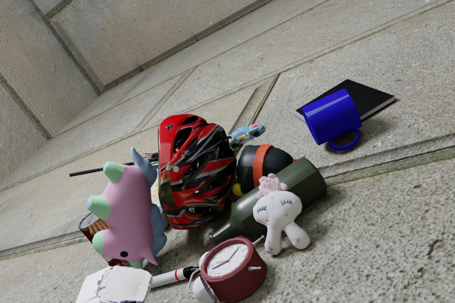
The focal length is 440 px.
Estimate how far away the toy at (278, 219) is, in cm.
67.3
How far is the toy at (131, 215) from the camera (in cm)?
84.4
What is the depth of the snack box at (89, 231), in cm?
92.7
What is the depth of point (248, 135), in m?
1.101
